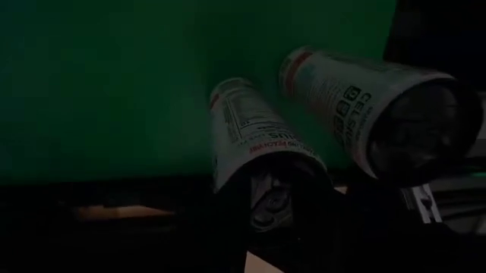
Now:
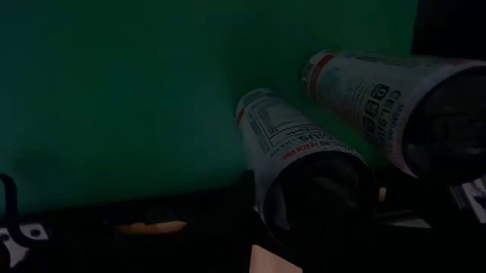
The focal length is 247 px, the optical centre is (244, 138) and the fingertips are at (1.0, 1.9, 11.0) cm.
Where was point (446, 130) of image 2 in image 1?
[406, 135]
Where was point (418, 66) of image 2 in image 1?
[389, 72]
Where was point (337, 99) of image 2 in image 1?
[311, 96]
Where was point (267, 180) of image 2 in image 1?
[231, 168]
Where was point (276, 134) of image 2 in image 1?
[247, 126]
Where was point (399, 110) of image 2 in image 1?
[367, 112]
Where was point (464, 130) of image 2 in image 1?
[421, 137]
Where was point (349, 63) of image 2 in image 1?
[325, 62]
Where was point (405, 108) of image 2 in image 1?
[373, 111]
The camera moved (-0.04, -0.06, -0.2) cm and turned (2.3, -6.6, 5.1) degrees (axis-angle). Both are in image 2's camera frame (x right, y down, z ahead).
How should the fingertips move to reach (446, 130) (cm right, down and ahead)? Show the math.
In image 1: (406, 135)
Lens distortion: small
With the camera's turn undone = (406, 135) rotated by (-2.3, 6.6, -5.1) degrees = (449, 128)
Parallax in x = 449 - 446 = 3 px, too small to triangulate
Estimated depth ≈ 10.4 cm
Right of the camera = (x - centre x) × depth / focal length = (446 - 244) × 10.4 / 247 = 8.5 cm
Down from the camera = (y - centre y) × depth / focal length = (130 - 138) × 10.4 / 247 = -0.3 cm
From the fingertips = (right, down, depth) - fingertips = (8.5, -0.3, 10.4) - (1.0, 1.9, 11.0) = (7.5, -2.2, -0.6) cm
Between the fingers? no
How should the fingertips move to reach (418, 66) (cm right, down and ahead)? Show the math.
In image 1: (389, 72)
Lens distortion: small
With the camera's turn undone = (389, 72) rotated by (-2.3, 6.6, -5.1) degrees = (422, 63)
Parallax in x = 422 - 418 = 4 px, too small to triangulate
Estimated depth ≈ 11.2 cm
Right of the camera = (x - centre x) × depth / focal length = (418 - 244) × 11.2 / 247 = 7.9 cm
Down from the camera = (y - centre y) × depth / focal length = (66 - 138) × 11.2 / 247 = -3.3 cm
From the fingertips = (right, down, depth) - fingertips = (7.9, -3.3, 11.2) - (1.0, 1.9, 11.0) = (6.9, -5.2, 0.2) cm
Between the fingers? no
